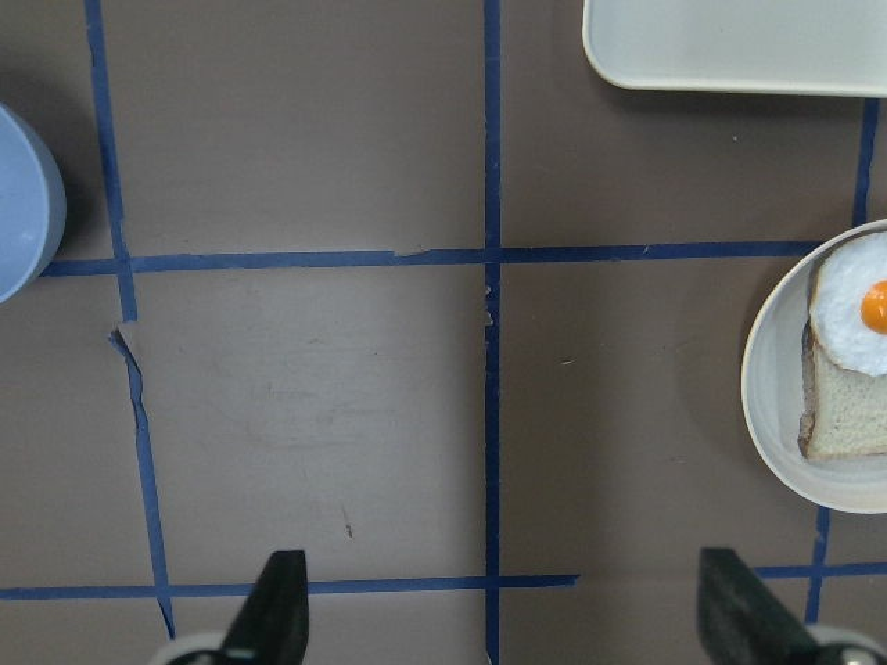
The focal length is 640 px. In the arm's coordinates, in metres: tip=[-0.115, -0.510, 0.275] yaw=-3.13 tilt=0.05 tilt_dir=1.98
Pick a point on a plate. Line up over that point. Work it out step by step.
Plate: at (851, 485)
Spot straight below the gripper: (460, 354)
Gap right in the image: about 0.272 m
Gap up in the image: about -0.100 m
Image right, in the arm's axes = (cos(yaw), sin(yaw)) = (cos(-3.13), sin(-3.13)) = (-1.000, -0.012)
Image up, in the arm's axes = (-sin(yaw), cos(yaw)) = (0.012, -1.000)
Move = gap right * image right + gap up * image up = 0.272 * (-1.000, -0.012) + (-0.100) * (0.012, -1.000) = (-0.273, 0.097) m
Goal = tip + move = (-0.115, -0.510) + (-0.273, 0.097) = (-0.388, -0.413) m
Distance to move = sqrt((-0.273)^2 + 0.097^2) = 0.290 m
Lined up before the move (within 0.02 m)? 0.290 >= 0.02, so no
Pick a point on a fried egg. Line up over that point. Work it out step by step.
Fried egg: at (848, 304)
Spot straight below the gripper: (460, 354)
Gap right in the image: about 0.246 m
Gap up in the image: about 0.031 m
Image right, in the arm's axes = (cos(yaw), sin(yaw)) = (cos(-3.13), sin(-3.13)) = (-1.000, -0.012)
Image up, in the arm's axes = (-sin(yaw), cos(yaw)) = (0.012, -1.000)
Move = gap right * image right + gap up * image up = 0.246 * (-1.000, -0.012) + 0.031 * (0.012, -1.000) = (-0.246, -0.034) m
Goal = tip + move = (-0.115, -0.510) + (-0.246, -0.034) = (-0.361, -0.544) m
Distance to move = sqrt((-0.246)^2 + (-0.034)^2) = 0.248 m
Lined up before the move (within 0.02 m)? 0.248 >= 0.02, so no
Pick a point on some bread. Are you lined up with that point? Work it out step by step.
Bread: at (846, 401)
Spot straight below the gripper: (460, 354)
Gap right in the image: about 0.258 m
Gap up in the image: about -0.036 m
Image right, in the arm's axes = (cos(yaw), sin(yaw)) = (cos(-3.13), sin(-3.13)) = (-1.000, -0.012)
Image up, in the arm's axes = (-sin(yaw), cos(yaw)) = (0.012, -1.000)
Move = gap right * image right + gap up * image up = 0.258 * (-1.000, -0.012) + (-0.036) * (0.012, -1.000) = (-0.258, 0.033) m
Goal = tip + move = (-0.115, -0.510) + (-0.258, 0.033) = (-0.373, -0.477) m
Distance to move = sqrt((-0.258)^2 + 0.033^2) = 0.260 m
Lined up (within 0.02 m)? 0.260 >= 0.02, so no
